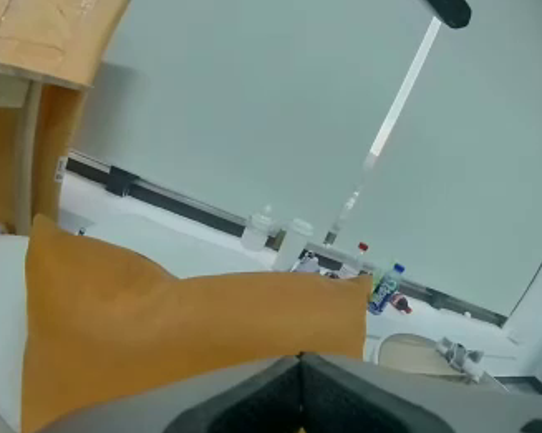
**Question:** Please tell me the depth of pixel (91, 229) as seen from the camera.
**Answer:** Its depth is about 40.5 cm.

**Question:** Say which is more distant from the camera: pixel (206, 362) or pixel (244, 34).
**Answer:** I'd go with pixel (244, 34).

**Question:** For pixel (367, 199) and pixel (451, 354), which is farther from the camera?
**Answer:** Pixel (367, 199), I'd say.

**Question:** How far back from the lens is pixel (78, 282)?
**Answer:** It's roughly 23.6 cm from the lens.

**Question:** Give the depth of pixel (401, 350) relative to the camera.
**Answer:** It's about 59.2 cm away.

**Question:** need distance pixel (367, 199) to pixel (244, 34)
**Answer:** 74.2 cm

